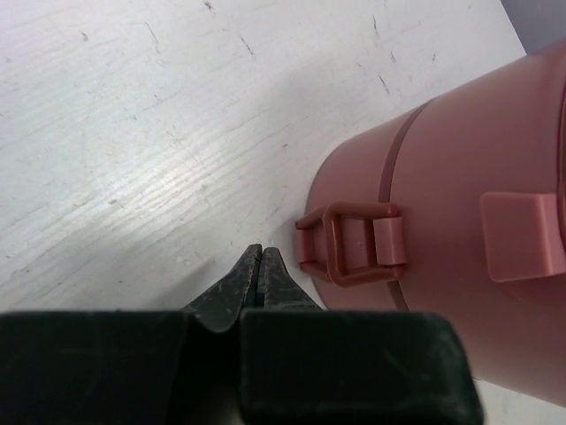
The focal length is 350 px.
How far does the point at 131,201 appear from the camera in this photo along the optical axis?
166 mm

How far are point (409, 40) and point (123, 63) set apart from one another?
0.681ft

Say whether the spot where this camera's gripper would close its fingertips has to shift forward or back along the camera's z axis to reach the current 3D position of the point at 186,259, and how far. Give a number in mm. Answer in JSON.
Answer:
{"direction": "forward", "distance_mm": 25}

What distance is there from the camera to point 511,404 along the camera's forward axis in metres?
0.27

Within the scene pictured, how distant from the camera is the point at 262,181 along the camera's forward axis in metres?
0.20

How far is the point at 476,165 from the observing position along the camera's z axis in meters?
0.11

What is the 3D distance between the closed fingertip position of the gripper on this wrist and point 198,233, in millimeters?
46

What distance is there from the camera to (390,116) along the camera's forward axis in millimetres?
245

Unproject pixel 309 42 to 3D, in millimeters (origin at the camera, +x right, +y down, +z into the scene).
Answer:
(21, -111, 221)

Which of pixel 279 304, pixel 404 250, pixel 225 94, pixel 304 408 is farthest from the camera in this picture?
pixel 225 94

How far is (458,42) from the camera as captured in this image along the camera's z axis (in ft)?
0.95

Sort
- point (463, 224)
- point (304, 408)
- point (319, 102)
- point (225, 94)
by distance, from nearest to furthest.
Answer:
1. point (304, 408)
2. point (463, 224)
3. point (225, 94)
4. point (319, 102)

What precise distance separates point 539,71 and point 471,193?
0.04m

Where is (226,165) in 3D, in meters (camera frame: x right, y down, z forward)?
(-0.027, -0.028, 0.189)

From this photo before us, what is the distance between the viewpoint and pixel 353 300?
0.569ft

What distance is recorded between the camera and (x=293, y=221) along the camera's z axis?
0.667 ft

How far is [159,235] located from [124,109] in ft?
0.21

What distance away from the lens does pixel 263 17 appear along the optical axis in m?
0.21

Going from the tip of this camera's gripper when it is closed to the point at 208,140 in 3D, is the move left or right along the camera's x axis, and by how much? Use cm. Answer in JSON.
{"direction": "left", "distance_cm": 3.1}

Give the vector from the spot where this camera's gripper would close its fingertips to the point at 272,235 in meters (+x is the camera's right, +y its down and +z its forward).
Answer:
(0.003, -0.005, 0.047)

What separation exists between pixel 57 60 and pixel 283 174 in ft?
0.41

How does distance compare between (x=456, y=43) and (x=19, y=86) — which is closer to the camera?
(x=19, y=86)

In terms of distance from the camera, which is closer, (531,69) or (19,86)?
(531,69)

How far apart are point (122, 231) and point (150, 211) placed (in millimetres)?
16

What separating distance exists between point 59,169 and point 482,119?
17.0 cm

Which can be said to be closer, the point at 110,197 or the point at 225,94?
the point at 110,197

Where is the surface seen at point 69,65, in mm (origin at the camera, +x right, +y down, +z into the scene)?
(-97, -70, 160)
